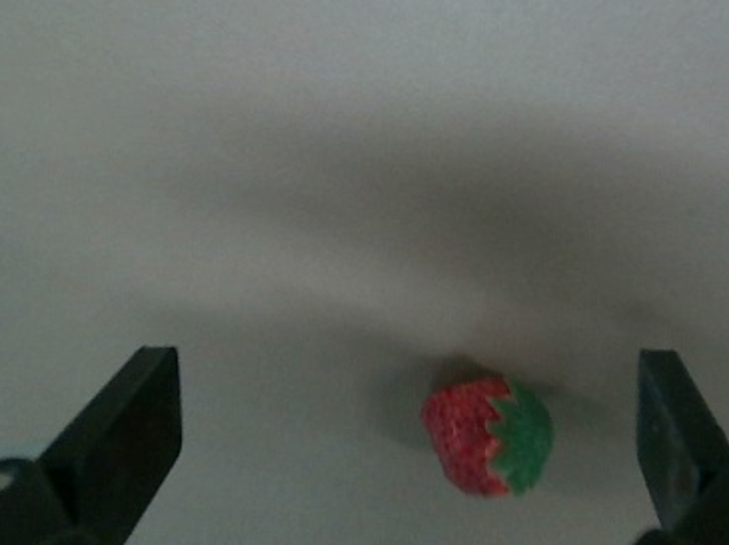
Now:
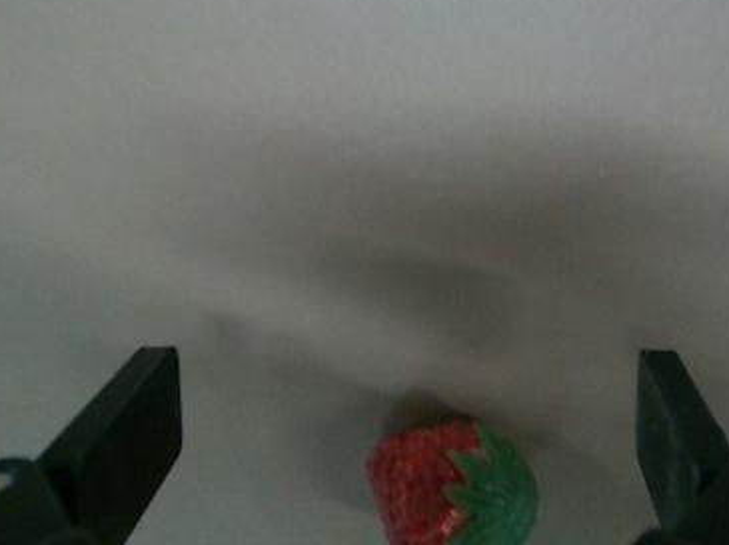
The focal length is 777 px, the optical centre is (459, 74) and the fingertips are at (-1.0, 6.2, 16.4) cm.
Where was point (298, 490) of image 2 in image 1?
[366, 435]
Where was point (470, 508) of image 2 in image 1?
[504, 438]
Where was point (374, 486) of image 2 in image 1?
[429, 427]
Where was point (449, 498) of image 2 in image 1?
[489, 431]
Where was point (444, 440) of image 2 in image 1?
[482, 390]
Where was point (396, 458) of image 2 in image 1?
[445, 404]
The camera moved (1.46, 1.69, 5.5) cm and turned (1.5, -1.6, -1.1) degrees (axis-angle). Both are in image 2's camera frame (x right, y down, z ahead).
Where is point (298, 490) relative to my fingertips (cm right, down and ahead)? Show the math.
Same point in image 1: (366, 435)
Lens distortion: small
Corrected for the turn = (366, 435) rotated by (-1.5, 1.6, 1.1) degrees = (380, 457)
Disparity in x = 380 - 298 = 82 px
Pixels from centre = 380 - 459 = -79 px
Depth = (focal length * move right - pixels from centre * move ahead) / disparity = (777 * 1.46 - (-79) * 5.5) / 82 = (1134.42 - (-434.5)) / 82 = 1568.92 / 82 = 19.1 cm
Right of the camera = (x - centre x) * depth / focal length = (298 - 459) * 19.1 / 777 = -4.0 cm
Down from the camera = (y - centre y) * depth / focal length = (490 - 74) * 19.1 / 777 = 10.2 cm
From the fingertips = (right, down, depth) - fingertips = (-4.0, 10.2, 19.1) - (-1.0, 6.2, 16.4) = (-3.0, 4.0, 2.7) cm
Between the fingers? no
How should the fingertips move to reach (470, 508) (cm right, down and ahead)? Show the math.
Same point in image 1: (504, 438)
Lens distortion: small
Corrected for the turn = (504, 438) rotated by (-1.5, 1.6, 1.1) degrees = (519, 465)
Disparity in x = 519 - 470 = 49 px
Pixels from centre = 519 - 459 = 60 px
Depth = (focal length * move right - pixels from centre * move ahead) / disparity = (777 * 1.46 - 60 * 5.5) / 49 = (1134.42 - 330) / 49 = 804.42 / 49 = 16.4 cm
Right of the camera = (x - centre x) * depth / focal length = (470 - 459) * 16.4 / 777 = 0.2 cm
Down from the camera = (y - centre y) * depth / focal length = (508 - 74) * 16.4 / 777 = 9.2 cm
From the fingertips = (right, down, depth) - fingertips = (0.2, 9.2, 16.4) - (-1.0, 6.2, 16.4) = (1.2, 3.0, 0.0) cm
Between the fingers? no
